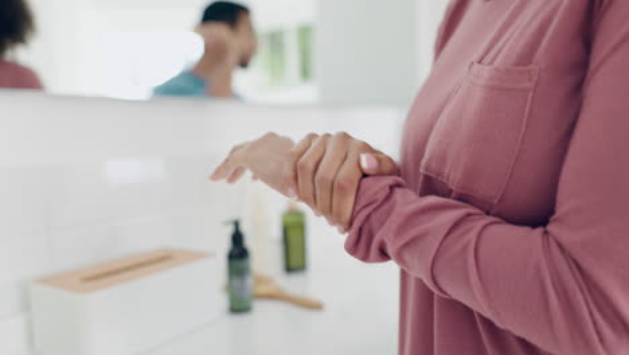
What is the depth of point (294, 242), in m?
1.282
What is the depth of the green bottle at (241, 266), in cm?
100.0
